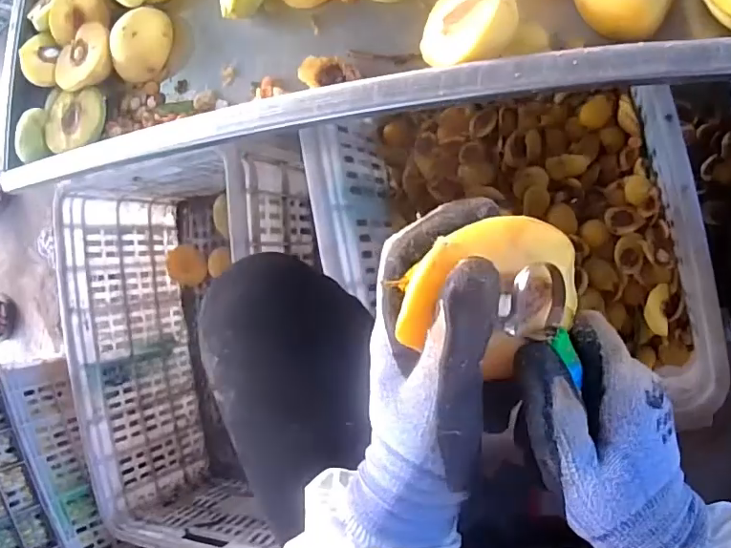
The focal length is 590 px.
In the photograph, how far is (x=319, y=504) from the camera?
276mm

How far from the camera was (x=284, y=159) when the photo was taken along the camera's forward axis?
728 millimetres

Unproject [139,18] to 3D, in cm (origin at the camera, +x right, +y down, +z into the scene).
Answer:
(-21.3, -22.4, 46.7)

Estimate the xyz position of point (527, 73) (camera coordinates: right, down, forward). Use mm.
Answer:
(89, -113, 309)

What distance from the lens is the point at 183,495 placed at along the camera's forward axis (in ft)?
2.94

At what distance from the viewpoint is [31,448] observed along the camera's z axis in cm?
86.8

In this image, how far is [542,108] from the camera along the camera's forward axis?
1.943 feet

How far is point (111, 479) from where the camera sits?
2.590 ft

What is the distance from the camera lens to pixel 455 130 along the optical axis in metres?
0.63

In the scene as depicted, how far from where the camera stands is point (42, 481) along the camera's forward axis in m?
0.86

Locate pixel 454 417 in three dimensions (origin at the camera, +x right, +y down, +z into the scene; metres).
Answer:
(0.035, 0.059, 0.233)

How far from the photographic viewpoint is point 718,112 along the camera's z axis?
0.63 metres
